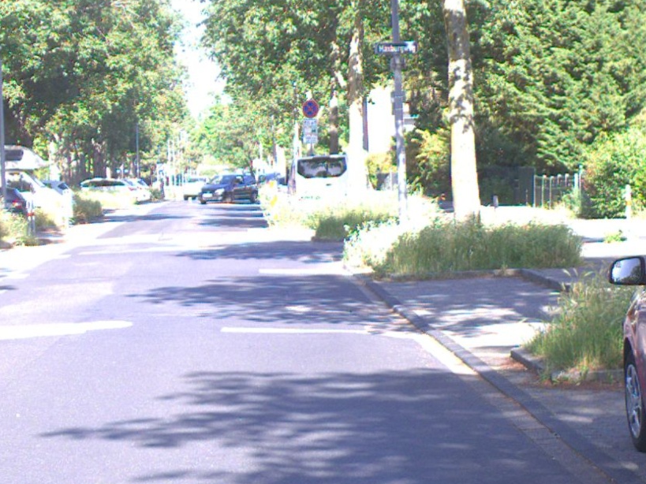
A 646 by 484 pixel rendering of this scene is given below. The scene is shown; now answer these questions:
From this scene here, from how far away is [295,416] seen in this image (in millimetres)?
16867

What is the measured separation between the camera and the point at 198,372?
20119mm

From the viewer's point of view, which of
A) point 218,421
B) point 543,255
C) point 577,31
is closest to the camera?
point 218,421

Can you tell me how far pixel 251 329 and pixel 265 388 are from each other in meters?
7.21

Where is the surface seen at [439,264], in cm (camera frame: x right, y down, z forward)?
(159, 30, 3687)

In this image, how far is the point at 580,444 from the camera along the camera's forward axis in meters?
15.4

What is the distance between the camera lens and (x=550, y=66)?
249ft

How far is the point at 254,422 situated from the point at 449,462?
7.95ft

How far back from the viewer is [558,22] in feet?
250

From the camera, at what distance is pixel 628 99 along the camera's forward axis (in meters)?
75.2

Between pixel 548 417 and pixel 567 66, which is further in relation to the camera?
pixel 567 66

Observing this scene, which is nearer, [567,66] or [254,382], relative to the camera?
[254,382]

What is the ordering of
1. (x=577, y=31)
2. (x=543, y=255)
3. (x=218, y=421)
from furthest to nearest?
(x=577, y=31)
(x=543, y=255)
(x=218, y=421)

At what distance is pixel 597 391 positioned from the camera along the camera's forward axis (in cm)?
1823

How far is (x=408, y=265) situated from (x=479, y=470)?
950 inches

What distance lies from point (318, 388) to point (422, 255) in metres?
18.7

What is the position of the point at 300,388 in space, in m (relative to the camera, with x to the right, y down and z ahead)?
(-0.15, 1.03, 19.18)

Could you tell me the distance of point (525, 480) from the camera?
13.5 meters

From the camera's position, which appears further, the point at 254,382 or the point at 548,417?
the point at 254,382

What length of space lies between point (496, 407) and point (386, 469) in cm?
372

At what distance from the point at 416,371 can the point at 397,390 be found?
1693mm

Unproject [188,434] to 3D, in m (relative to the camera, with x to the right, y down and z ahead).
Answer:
(-0.78, 1.10, 15.56)

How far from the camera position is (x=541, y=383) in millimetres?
19120
